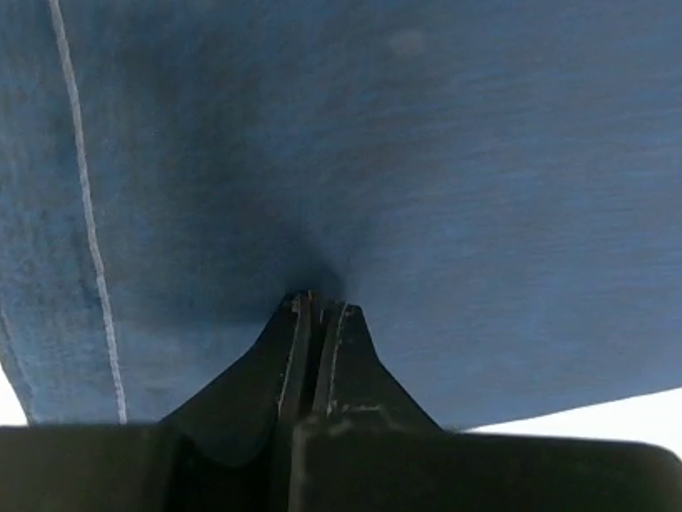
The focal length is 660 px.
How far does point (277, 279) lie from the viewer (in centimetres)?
14.1

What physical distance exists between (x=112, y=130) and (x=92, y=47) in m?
0.015

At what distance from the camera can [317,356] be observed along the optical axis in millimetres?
108

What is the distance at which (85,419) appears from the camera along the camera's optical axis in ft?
0.521

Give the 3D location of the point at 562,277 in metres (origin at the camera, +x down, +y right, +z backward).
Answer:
(0.006, 0.057, -0.169)

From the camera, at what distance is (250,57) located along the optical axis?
10.4 centimetres

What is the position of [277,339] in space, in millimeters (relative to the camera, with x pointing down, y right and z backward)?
(15, -11, -117)

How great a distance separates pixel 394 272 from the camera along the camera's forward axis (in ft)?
0.493

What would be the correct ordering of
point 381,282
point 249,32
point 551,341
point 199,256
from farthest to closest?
point 551,341, point 381,282, point 199,256, point 249,32

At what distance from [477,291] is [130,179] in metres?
0.089

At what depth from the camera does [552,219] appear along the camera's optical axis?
152 millimetres

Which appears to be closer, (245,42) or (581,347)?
(245,42)

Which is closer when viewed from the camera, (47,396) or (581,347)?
(47,396)

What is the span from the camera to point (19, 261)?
0.396 ft

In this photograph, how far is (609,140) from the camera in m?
0.139

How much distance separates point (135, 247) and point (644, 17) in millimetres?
105

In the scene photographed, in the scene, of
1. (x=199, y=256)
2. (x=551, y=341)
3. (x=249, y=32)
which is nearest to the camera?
(x=249, y=32)

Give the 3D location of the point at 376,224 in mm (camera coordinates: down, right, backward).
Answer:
(-7, 7, -138)

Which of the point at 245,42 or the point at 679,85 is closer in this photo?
the point at 245,42

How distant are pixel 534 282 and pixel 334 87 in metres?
0.083

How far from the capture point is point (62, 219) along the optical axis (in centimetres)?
11.7

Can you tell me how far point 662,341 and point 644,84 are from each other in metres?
0.106

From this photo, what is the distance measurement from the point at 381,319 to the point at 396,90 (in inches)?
2.49
